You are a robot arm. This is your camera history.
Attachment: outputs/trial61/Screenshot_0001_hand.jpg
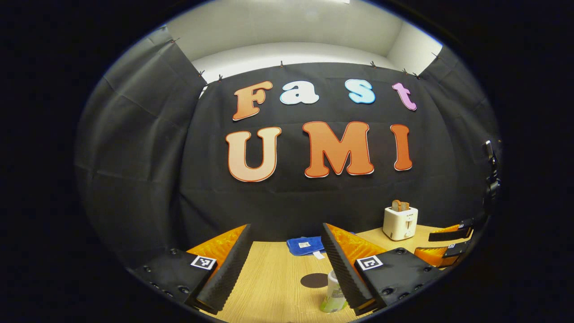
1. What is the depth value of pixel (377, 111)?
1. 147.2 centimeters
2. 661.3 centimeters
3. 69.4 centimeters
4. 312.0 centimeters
3
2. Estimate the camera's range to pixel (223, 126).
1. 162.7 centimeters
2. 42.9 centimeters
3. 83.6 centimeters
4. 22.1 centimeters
3
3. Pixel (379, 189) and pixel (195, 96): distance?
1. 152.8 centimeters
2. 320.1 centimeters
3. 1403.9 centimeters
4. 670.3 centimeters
1
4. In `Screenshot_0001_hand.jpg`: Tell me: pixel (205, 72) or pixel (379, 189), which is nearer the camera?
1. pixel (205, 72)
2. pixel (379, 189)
2
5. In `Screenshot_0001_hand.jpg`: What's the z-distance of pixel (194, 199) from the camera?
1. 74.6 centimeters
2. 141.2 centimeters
1
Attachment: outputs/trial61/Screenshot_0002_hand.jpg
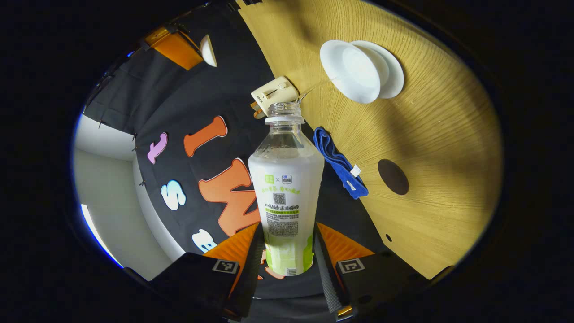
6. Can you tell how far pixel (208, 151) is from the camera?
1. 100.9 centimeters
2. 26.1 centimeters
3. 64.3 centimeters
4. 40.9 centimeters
3
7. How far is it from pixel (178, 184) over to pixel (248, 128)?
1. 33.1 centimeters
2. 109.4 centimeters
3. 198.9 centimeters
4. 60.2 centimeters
4
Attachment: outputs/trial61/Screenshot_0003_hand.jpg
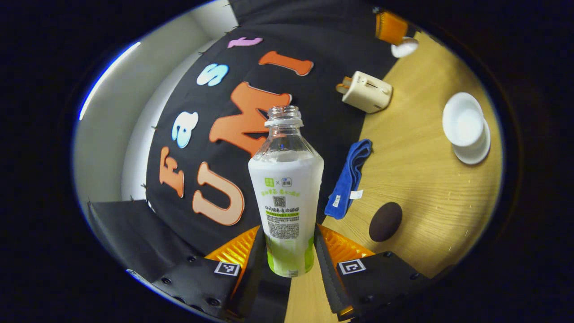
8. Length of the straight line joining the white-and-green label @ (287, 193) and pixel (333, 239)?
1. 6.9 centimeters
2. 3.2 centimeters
1
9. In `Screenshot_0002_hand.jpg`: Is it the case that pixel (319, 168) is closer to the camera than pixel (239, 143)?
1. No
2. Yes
2
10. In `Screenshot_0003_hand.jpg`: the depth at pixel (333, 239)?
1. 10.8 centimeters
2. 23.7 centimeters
1
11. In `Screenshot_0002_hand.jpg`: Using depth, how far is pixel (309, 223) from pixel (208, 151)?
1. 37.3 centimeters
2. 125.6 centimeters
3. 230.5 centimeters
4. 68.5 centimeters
4
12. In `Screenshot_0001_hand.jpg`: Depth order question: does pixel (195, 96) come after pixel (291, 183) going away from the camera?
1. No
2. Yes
2
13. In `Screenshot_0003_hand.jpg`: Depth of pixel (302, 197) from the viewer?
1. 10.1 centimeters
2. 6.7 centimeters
1
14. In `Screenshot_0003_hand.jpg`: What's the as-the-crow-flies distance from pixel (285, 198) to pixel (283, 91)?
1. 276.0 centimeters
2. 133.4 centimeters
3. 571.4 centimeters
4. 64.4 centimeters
4
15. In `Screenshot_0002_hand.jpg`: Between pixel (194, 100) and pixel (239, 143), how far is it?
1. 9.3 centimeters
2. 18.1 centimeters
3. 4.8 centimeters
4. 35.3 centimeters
4
